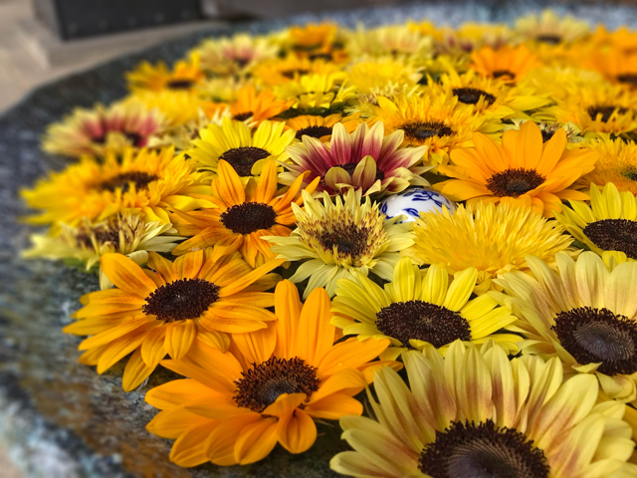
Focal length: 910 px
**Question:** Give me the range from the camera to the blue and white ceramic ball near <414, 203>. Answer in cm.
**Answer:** 65.5 cm

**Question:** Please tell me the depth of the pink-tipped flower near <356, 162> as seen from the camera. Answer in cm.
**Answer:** 69.0 cm

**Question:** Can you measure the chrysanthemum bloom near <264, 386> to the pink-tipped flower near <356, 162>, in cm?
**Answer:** 20.3 cm

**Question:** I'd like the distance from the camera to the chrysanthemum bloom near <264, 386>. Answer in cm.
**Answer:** 57.1 cm

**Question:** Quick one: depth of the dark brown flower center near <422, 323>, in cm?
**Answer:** 59.0 cm

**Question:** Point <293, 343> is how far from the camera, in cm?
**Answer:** 60.1 cm

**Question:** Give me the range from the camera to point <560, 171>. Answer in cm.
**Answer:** 67.1 cm

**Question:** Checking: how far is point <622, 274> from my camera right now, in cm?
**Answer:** 58.9 cm

